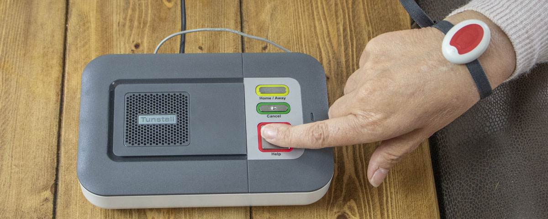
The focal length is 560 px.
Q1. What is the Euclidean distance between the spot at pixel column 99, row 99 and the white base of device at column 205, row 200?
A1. Straight line: 11.8 cm.

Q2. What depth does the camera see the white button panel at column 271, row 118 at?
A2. About 46.1 cm from the camera.

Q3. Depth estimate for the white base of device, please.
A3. Maybe 44.8 cm.

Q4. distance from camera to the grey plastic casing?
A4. That's 45.4 cm.

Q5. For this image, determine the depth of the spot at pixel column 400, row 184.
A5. The spot at pixel column 400, row 184 sits about 49.4 cm away.

